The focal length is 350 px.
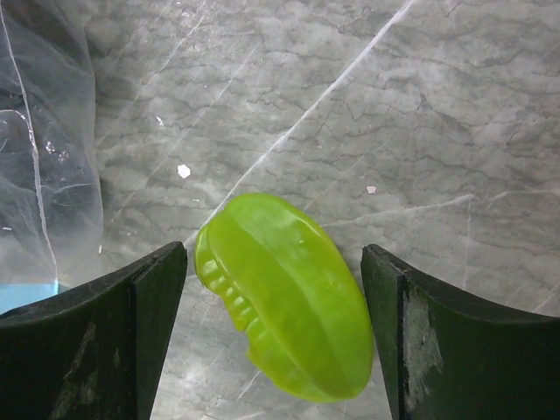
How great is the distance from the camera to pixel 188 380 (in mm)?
190

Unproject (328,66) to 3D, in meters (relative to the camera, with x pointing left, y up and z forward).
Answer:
(-0.020, 0.069, 0.167)

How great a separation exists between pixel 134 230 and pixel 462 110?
7.04 inches

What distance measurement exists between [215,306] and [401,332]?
0.114 metres

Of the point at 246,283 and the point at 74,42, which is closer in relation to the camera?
the point at 246,283

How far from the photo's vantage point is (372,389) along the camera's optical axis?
0.173m

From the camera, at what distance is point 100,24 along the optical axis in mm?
187

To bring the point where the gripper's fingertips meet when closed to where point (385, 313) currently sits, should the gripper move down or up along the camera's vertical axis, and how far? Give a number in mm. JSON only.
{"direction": "down", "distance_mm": 18}

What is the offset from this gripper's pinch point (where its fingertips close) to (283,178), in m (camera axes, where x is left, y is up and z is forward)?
(-0.002, 0.031, 0.025)

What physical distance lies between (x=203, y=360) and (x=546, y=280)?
0.175 meters

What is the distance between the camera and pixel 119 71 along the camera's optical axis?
186mm

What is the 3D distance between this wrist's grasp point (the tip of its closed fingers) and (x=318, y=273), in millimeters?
21

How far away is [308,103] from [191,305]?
0.124m

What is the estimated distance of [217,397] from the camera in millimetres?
188

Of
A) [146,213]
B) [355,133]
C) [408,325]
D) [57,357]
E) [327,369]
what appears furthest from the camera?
[146,213]

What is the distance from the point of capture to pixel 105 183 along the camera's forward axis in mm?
192

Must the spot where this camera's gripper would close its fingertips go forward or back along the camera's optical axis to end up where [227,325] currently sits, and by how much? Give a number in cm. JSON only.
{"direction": "forward", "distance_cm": 3.5}

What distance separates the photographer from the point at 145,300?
0.105 meters

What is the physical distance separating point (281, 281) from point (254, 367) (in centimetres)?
7.2

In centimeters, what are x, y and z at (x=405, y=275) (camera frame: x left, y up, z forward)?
(-3.5, -2.0, 10.2)

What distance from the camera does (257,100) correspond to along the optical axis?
174 millimetres

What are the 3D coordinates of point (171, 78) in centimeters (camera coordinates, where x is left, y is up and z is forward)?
(6.1, 6.9, 18.2)

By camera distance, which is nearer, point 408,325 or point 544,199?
point 408,325

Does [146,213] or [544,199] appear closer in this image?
[544,199]

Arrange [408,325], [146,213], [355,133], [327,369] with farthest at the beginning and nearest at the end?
[146,213] → [355,133] → [327,369] → [408,325]

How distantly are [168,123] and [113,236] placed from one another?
0.233 feet

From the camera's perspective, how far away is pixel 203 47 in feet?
0.582
